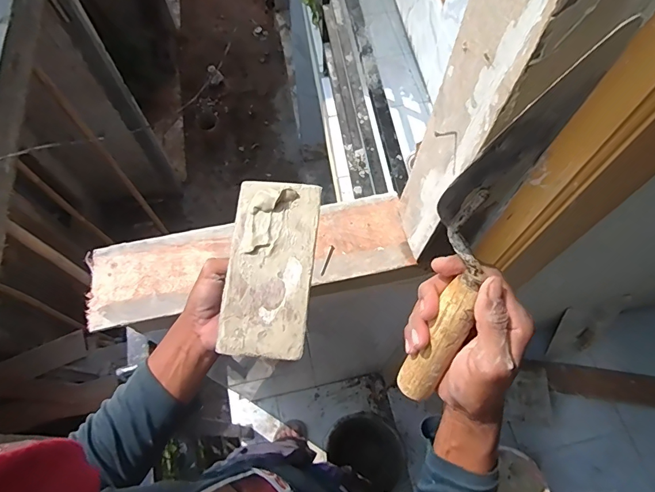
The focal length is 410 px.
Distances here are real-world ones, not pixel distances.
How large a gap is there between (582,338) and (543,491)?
0.522 metres

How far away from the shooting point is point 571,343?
1.488 meters

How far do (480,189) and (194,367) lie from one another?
33.1cm

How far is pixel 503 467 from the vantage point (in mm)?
1284

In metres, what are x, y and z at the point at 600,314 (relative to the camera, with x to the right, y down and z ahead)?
(0.891, 0.223, 1.341)

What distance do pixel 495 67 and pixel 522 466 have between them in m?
1.328

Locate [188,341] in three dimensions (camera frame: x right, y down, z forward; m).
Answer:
(-0.146, 0.101, 0.432)

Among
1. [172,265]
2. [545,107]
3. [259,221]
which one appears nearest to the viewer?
[545,107]

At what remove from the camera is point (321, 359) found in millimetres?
1495

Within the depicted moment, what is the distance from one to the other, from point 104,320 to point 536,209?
0.568 m

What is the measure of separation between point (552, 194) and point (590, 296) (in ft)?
3.448

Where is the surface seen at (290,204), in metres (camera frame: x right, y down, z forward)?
(-0.038, -0.043, 0.424)

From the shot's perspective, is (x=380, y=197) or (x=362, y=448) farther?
(x=362, y=448)

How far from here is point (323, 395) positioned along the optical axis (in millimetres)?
1497

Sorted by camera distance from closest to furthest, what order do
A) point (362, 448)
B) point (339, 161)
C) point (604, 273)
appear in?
point (604, 273)
point (362, 448)
point (339, 161)

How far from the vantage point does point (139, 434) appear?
0.426 metres

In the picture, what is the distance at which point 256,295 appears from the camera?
15.62 inches

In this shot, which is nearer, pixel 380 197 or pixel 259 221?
pixel 259 221

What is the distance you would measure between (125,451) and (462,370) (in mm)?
350

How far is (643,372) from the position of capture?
1533mm

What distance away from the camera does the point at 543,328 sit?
137.4 centimetres

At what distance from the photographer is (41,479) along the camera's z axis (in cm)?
15.1

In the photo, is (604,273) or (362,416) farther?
(362,416)
